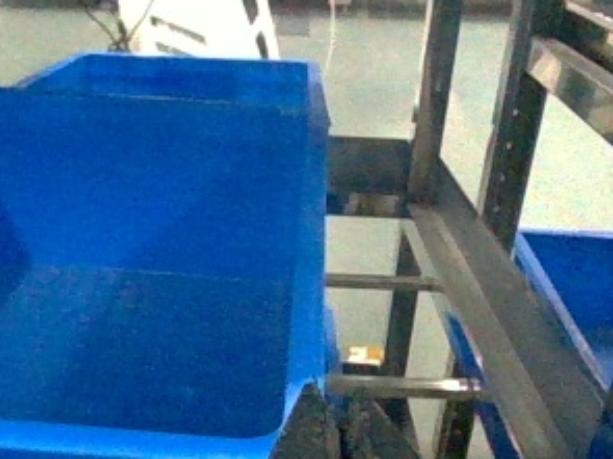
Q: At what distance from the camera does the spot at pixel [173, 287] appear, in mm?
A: 721 millimetres.
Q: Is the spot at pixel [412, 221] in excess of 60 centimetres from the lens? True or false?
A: True.
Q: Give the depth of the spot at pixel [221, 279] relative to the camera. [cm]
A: 74.0 centimetres.
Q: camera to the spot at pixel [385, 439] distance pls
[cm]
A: 8.7 centimetres.
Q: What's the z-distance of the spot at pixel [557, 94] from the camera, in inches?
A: 35.4 inches.
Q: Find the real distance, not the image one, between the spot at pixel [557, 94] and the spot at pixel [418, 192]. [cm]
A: 25.8 centimetres.
